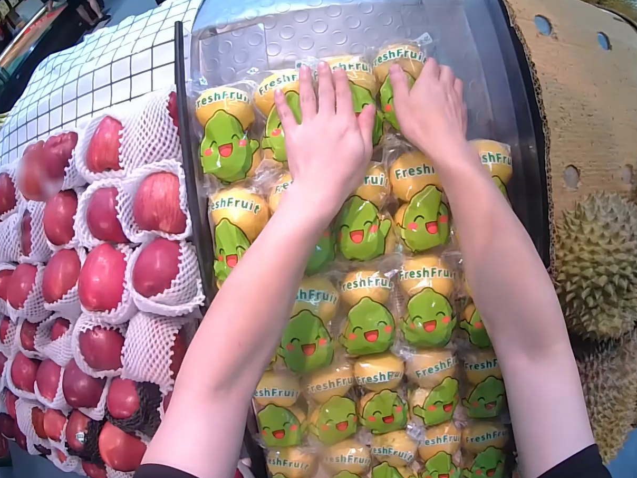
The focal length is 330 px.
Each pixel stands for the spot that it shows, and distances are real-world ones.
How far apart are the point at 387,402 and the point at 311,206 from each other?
275 millimetres

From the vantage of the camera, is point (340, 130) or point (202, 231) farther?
point (202, 231)

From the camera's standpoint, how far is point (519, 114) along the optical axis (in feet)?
0.987

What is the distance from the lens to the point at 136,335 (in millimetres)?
340

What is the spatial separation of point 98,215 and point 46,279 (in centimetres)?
13.7

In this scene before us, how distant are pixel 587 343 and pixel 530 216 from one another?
21.2 centimetres

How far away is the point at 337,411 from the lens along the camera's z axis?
0.394 m

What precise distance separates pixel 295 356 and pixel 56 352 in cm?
38.7

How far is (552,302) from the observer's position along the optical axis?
8.97 inches

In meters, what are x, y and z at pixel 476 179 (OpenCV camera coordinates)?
(0.145, -0.056, 0.271)

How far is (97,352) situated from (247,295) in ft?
0.893

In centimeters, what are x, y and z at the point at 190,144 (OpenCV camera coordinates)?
(-15.2, -11.3, 35.6)

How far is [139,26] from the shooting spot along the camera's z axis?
411 mm

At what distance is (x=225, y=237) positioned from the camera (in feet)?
1.201

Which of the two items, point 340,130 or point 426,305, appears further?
point 426,305

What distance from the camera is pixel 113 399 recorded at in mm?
343

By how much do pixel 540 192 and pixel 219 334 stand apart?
351 mm

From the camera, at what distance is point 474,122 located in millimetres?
392

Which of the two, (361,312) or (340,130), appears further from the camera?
(361,312)

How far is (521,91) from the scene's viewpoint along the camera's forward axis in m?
0.286

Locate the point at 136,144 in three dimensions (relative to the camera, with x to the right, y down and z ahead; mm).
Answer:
(-224, -118, 342)
